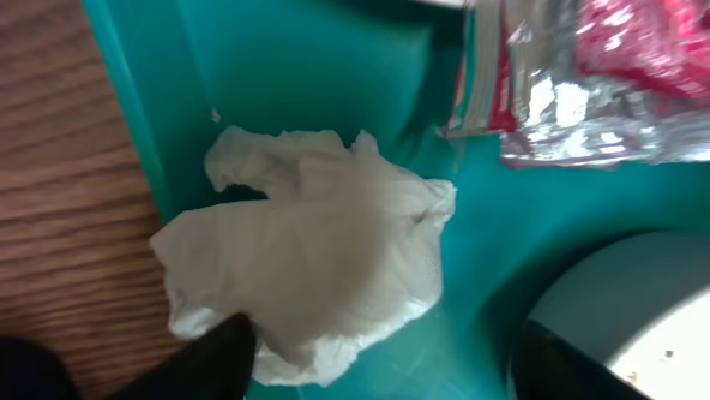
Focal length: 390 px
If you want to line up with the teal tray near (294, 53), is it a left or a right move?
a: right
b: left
b

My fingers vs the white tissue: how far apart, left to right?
left: 1.4 centimetres

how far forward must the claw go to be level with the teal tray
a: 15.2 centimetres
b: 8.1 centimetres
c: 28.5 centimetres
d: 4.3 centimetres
d

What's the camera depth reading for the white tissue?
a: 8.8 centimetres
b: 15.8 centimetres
a

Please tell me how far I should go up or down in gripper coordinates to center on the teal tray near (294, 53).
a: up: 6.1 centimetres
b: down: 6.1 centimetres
a

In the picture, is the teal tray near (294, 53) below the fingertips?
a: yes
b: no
b

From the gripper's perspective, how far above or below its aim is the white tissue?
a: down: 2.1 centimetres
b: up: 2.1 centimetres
b

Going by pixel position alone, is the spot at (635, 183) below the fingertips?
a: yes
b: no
b

